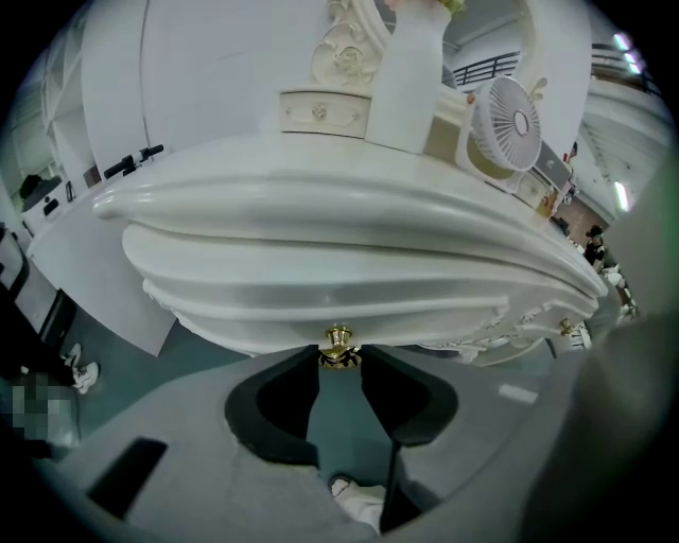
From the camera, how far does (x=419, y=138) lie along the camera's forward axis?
0.562ft

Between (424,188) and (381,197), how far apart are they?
34 mm

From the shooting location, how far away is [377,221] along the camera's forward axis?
0.075 m

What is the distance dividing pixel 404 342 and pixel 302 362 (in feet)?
0.258

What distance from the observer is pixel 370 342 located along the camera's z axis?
0.108 m

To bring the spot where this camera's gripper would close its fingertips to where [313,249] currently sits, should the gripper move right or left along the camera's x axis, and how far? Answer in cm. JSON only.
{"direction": "left", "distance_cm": 2.2}

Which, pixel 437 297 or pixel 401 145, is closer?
pixel 437 297

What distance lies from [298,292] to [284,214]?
0.041 m

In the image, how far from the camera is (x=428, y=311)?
0.322 feet

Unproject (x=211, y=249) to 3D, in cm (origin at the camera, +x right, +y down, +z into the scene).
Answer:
(-7.4, -1.1, 7.8)

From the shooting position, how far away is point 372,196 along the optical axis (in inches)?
2.36

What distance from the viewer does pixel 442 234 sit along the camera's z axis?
0.077 metres

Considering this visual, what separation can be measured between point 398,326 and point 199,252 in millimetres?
135

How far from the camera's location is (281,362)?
6.8cm

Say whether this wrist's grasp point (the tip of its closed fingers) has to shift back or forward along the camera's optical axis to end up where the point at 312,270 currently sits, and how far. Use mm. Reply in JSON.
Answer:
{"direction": "back", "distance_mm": 30}

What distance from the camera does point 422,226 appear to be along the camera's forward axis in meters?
0.074

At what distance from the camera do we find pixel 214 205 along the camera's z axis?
6.1 centimetres

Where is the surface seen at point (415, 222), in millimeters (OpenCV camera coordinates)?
(37, -23, 72)

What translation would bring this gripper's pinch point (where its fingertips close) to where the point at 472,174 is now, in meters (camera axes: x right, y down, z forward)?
(0.188, -0.193, 0.066)

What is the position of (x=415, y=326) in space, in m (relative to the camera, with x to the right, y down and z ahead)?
(0.054, 0.042, 0.106)

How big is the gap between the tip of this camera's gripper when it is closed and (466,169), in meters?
0.278

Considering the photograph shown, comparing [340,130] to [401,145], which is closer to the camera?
[401,145]

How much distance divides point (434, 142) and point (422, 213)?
31.3 centimetres

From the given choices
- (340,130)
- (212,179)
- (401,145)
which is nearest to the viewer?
(212,179)

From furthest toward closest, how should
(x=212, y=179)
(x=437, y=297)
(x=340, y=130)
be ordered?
(x=340, y=130)
(x=437, y=297)
(x=212, y=179)

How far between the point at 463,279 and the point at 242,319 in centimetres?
14.8
